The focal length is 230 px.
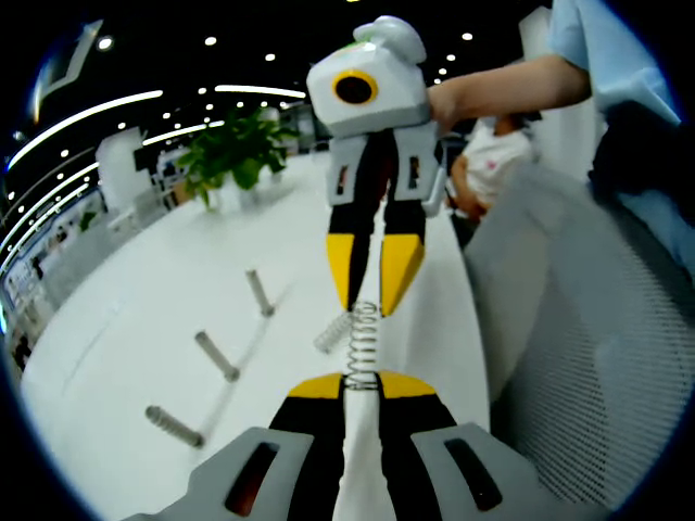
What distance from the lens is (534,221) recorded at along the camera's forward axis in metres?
0.19

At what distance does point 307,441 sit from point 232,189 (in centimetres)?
65.8

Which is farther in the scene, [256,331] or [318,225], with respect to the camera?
[318,225]

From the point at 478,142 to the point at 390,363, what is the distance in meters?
1.03

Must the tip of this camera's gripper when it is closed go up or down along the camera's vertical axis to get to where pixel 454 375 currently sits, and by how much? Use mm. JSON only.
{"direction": "down", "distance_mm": 30}

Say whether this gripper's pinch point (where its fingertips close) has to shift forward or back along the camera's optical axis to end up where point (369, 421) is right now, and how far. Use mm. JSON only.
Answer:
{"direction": "forward", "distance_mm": 23}

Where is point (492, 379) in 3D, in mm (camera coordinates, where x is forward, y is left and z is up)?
(167, -127, -105)

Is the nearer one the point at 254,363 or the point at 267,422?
the point at 267,422

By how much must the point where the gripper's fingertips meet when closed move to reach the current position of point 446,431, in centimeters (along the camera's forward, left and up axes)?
(-6.2, -2.5, 0.8)

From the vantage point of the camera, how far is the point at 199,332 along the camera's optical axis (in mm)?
146

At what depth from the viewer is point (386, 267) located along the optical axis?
5.10 inches

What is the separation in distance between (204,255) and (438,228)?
440mm

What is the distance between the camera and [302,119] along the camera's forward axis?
4.42m

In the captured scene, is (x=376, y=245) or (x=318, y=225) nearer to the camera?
(x=376, y=245)

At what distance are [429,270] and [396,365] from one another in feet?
0.46

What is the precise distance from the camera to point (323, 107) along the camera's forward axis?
0.13m

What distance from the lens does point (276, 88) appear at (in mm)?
4034

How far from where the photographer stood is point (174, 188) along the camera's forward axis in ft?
8.56

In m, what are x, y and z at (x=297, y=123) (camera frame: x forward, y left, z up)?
(4.459, 1.318, 3.282)

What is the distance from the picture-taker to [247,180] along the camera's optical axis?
52.2cm

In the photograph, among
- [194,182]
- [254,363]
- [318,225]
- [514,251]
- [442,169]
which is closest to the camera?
[442,169]

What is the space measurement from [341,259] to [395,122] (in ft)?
0.33

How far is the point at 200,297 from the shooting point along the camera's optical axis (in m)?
0.28

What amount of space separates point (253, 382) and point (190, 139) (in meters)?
6.15

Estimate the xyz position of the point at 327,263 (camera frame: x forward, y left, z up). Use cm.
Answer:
(31.6, 3.7, 0.4)

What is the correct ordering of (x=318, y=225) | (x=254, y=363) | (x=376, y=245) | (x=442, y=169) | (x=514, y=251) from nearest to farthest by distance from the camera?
(x=442, y=169), (x=254, y=363), (x=514, y=251), (x=376, y=245), (x=318, y=225)

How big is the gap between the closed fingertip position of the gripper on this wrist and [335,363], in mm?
77
